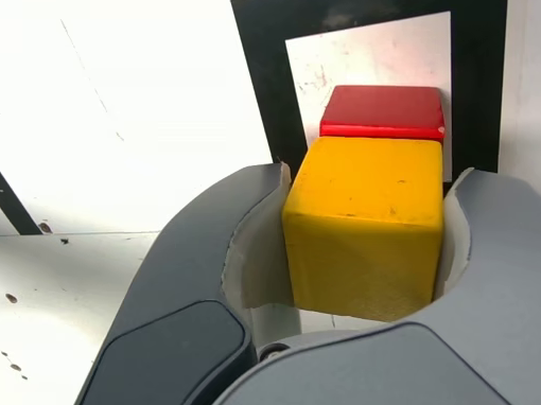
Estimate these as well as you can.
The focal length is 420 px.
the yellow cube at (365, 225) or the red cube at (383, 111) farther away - the red cube
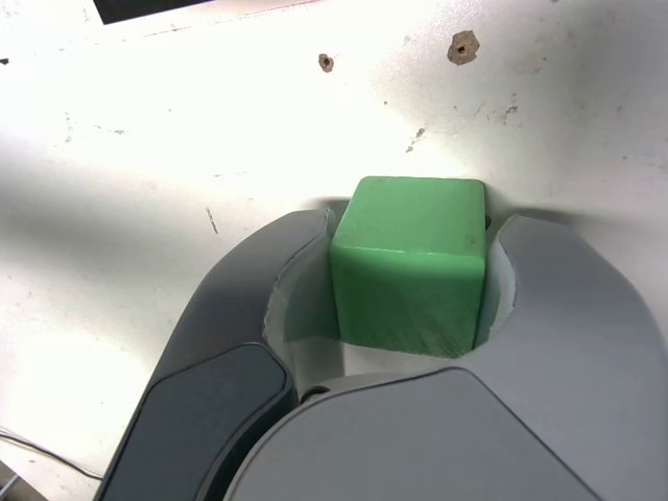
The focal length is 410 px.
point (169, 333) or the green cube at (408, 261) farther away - point (169, 333)
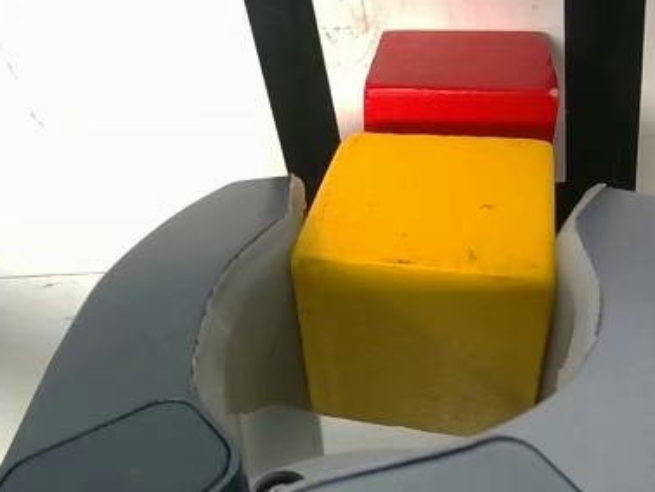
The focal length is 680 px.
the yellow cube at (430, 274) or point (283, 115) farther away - point (283, 115)
